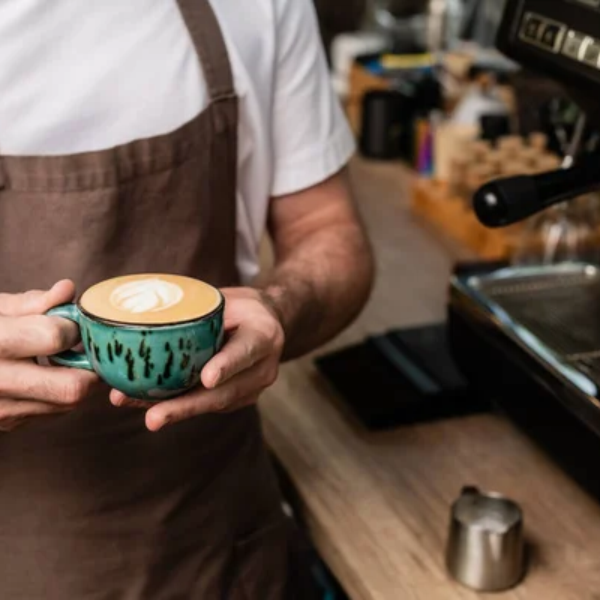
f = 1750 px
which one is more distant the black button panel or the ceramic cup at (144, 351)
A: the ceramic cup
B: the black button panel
B: the black button panel
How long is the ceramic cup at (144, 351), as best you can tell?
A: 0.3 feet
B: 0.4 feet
B: 0.4 feet
